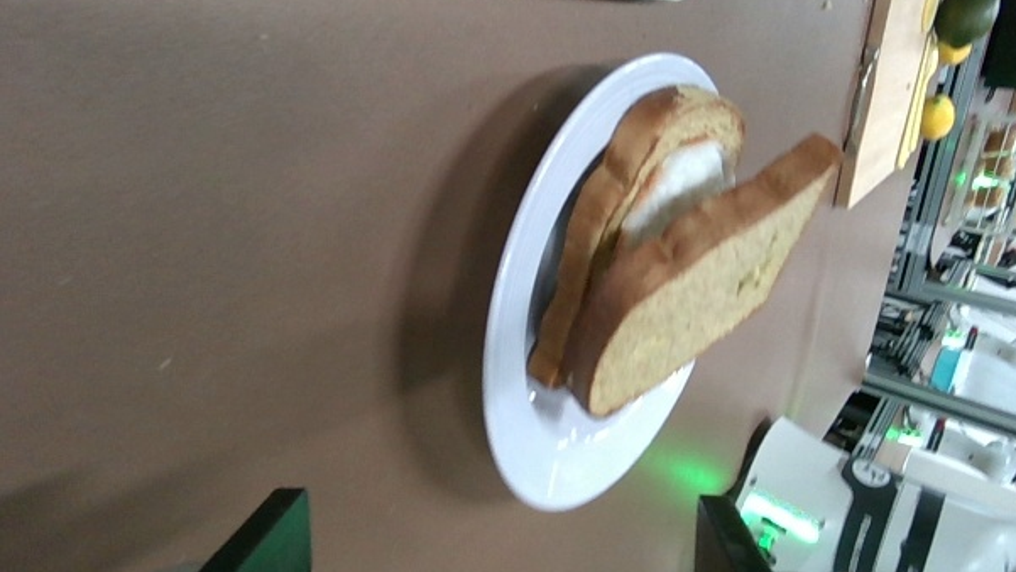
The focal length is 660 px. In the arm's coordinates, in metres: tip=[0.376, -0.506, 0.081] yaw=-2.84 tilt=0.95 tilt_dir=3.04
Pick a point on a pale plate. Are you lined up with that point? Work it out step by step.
Pale plate: at (558, 456)
Going straight down, the gripper lands at: (299, 407)
Gap right in the picture ≈ 0.109 m
Gap up in the picture ≈ -0.078 m
Picture right, in the arm's axes = (cos(yaw), sin(yaw)) = (cos(-2.84), sin(-2.84)) = (-0.955, -0.297)
Picture up, in the arm's axes = (-sin(yaw), cos(yaw)) = (0.297, -0.955)
Move = gap right × picture right + gap up × picture up = 0.109 × (-0.955, -0.297) + (-0.078) × (0.297, -0.955) = (-0.127, 0.042) m
New position = tip + move = (0.376, -0.506) + (-0.127, 0.042) = (0.249, -0.464) m
Length of the move = √((-0.127)² + 0.042²) = 0.134 m
Lined up (within 0.02 m)? 0.134 ≥ 0.02, so no
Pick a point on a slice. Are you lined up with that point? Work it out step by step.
Slice: at (670, 295)
Going straight down, the gripper lands at: (299, 407)
Gap right in the picture ≈ 0.123 m
Gap up in the picture ≈ 0.013 m
Picture right, in the arm's axes = (cos(yaw), sin(yaw)) = (cos(-2.84), sin(-2.84)) = (-0.955, -0.297)
Picture up, in the arm's axes = (-sin(yaw), cos(yaw)) = (0.297, -0.955)
Move = gap right × picture right + gap up × picture up = 0.123 × (-0.955, -0.297) + 0.013 × (0.297, -0.955) = (-0.114, -0.049) m
New position = tip + move = (0.376, -0.506) + (-0.114, -0.049) = (0.262, -0.555) m
Length of the move = √((-0.114)² + (-0.049)²) = 0.124 m
Lined up (within 0.02 m)? 0.124 ≥ 0.02, so no
